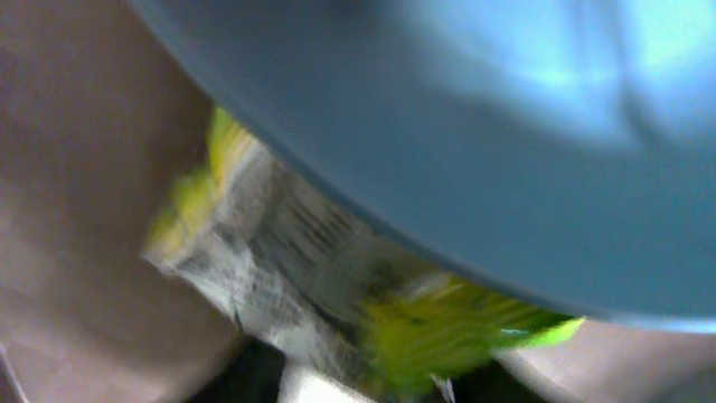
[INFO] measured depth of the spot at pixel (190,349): 9.5 cm
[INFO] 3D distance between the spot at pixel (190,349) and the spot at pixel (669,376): 14.6 cm
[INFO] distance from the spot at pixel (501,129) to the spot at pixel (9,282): 12.5 cm
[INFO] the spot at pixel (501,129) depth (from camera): 8.8 cm
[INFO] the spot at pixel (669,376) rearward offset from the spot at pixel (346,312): 3.8 cm
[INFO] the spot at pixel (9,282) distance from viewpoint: 8.7 cm
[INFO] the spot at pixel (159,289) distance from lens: 9.2 cm
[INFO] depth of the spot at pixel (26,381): 9.2 cm
